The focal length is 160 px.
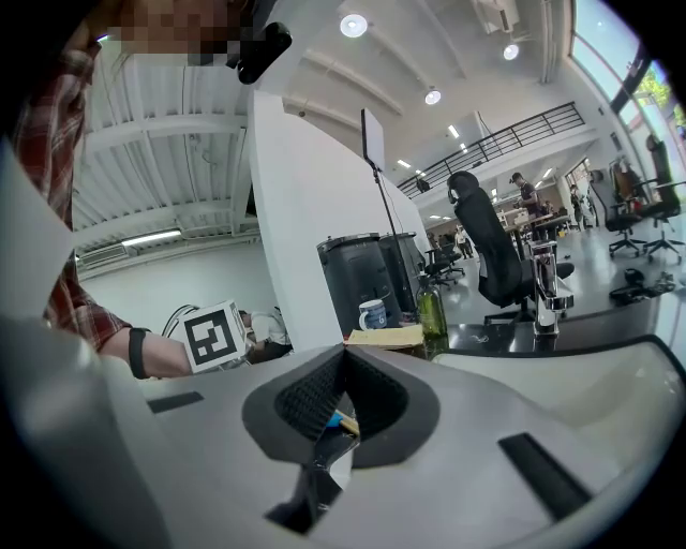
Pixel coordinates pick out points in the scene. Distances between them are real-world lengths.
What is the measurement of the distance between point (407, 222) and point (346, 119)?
476.0 cm

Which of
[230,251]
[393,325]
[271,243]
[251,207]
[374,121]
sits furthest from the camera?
[230,251]

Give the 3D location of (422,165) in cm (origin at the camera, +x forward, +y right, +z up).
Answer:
(538.0, 304.2, 413.6)

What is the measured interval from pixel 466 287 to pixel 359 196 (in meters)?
2.307

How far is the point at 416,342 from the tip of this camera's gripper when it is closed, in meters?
0.305

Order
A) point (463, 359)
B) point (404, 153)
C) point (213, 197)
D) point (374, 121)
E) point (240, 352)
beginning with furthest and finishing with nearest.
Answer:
point (404, 153), point (213, 197), point (374, 121), point (463, 359), point (240, 352)

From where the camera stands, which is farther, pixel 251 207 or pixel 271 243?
pixel 251 207

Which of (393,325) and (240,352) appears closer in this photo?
(240,352)

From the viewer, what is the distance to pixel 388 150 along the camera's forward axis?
5844mm

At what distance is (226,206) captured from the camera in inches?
96.34

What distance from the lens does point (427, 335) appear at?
36.2 centimetres

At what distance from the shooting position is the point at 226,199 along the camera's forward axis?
244.8 cm

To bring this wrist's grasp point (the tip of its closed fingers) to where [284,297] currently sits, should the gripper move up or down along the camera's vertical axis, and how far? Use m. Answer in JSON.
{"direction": "down", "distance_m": 0.083}

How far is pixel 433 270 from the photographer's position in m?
2.791

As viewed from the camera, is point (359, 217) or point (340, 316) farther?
point (359, 217)

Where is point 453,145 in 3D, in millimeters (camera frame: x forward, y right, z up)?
(4370, 3961, 4585)

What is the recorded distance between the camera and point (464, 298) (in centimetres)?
185.6

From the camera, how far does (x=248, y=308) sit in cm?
365.7

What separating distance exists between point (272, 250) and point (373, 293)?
828 millimetres

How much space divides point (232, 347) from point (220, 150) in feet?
8.273

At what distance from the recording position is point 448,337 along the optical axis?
331 mm

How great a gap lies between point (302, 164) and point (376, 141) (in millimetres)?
1345

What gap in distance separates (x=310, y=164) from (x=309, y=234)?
1731mm

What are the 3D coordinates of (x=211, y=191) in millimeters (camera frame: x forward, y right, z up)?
(2084, -2246, 1321)

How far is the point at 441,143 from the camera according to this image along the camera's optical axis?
4.603m

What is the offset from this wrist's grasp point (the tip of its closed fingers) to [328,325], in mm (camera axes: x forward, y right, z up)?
(752, -88, -251)

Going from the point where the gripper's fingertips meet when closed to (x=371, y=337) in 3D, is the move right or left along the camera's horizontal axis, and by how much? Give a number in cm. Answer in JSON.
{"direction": "right", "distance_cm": 7.7}
